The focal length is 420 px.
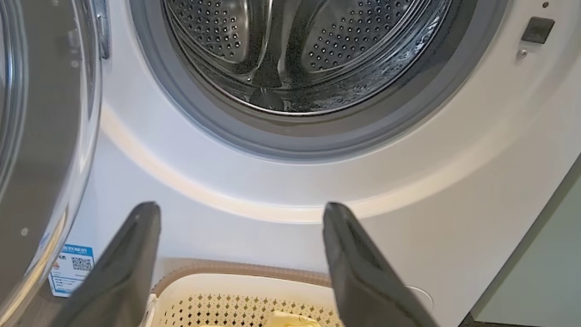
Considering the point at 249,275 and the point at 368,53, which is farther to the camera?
the point at 249,275

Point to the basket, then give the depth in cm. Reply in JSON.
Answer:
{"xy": [228, 311], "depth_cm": 55.1}

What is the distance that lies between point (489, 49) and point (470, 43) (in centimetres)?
2.0

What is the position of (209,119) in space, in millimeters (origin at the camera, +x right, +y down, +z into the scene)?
(-84, -44, 425)

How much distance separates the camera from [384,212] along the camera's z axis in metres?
0.489

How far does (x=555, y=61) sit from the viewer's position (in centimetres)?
40.0

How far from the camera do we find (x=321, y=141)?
454 millimetres

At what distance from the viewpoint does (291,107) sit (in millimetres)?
438

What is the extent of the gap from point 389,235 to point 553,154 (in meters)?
0.186

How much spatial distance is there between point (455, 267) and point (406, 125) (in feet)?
0.704

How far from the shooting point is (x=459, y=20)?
0.382m

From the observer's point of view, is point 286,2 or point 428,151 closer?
point 286,2

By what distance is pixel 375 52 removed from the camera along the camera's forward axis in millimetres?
404

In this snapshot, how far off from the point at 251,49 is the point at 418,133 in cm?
19.3

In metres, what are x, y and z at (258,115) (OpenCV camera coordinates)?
(-0.035, -0.049, 0.441)

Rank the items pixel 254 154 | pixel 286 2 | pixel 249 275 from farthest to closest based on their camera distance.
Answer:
1. pixel 249 275
2. pixel 254 154
3. pixel 286 2

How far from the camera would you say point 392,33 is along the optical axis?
39.4 cm

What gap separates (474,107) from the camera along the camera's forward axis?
43.1 cm
